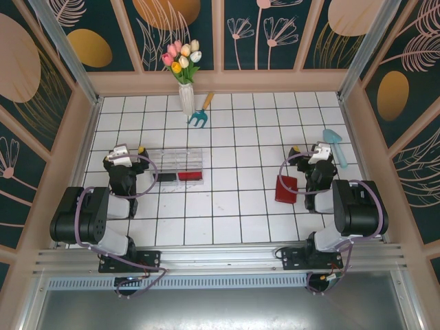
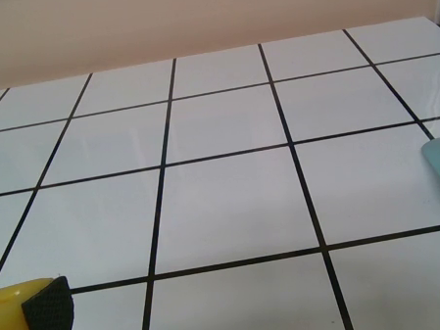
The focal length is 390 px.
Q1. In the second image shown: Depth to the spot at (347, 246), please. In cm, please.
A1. 21.5

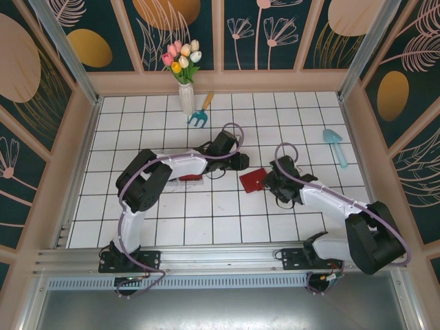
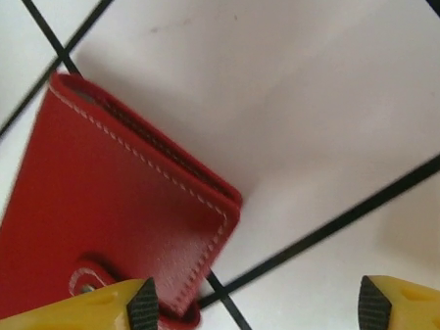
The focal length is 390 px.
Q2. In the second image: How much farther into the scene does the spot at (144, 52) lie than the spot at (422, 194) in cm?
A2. 23.9

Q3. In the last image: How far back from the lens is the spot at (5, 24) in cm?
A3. 15.1

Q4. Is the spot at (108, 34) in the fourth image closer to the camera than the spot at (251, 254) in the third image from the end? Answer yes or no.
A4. Yes

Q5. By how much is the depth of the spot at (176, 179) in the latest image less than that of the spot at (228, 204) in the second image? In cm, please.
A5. 14.6

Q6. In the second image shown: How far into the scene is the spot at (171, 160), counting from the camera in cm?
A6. 30.6

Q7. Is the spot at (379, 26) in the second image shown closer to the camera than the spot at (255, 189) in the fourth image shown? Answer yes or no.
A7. No

